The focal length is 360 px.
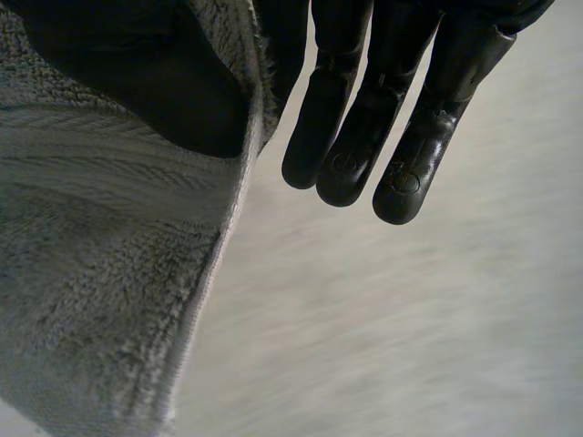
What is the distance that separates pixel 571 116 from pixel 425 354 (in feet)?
1.598

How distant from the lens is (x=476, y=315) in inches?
24.50

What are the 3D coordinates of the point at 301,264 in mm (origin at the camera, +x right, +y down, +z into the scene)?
(21, 80, 590)

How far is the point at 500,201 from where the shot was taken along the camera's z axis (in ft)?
2.044

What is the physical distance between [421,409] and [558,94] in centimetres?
59.8

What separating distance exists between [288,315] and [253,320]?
0.189ft

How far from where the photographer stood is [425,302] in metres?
0.618

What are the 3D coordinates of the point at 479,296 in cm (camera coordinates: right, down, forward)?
(33.4, 14.1, 62.3)

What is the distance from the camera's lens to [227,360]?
570 mm

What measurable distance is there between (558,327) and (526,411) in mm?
158

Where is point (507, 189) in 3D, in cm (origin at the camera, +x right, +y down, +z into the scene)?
(38.4, -4.5, 62.3)

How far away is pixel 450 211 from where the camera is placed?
61.8cm

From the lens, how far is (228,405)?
57.2 centimetres

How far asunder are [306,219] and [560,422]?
1.899ft

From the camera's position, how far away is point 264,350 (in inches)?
22.81

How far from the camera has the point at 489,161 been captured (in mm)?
619

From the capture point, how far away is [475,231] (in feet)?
2.040

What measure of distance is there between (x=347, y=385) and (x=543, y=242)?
16.65 inches
